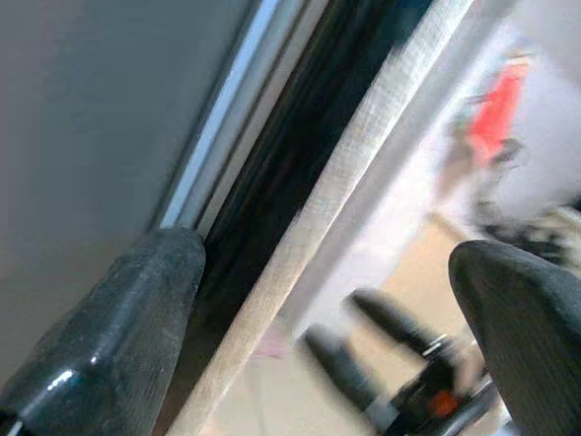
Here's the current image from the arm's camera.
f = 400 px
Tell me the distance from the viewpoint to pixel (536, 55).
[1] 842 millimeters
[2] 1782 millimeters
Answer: [1] 842 millimeters
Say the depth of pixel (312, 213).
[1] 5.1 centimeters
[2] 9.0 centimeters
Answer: [2] 9.0 centimeters
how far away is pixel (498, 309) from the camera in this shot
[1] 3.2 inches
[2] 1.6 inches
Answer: [1] 3.2 inches
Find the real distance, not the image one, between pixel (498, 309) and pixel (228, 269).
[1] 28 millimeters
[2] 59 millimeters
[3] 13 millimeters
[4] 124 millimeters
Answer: [2] 59 millimeters
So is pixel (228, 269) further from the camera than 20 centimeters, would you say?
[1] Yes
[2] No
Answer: [2] No
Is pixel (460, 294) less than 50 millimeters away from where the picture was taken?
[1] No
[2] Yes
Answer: [1] No
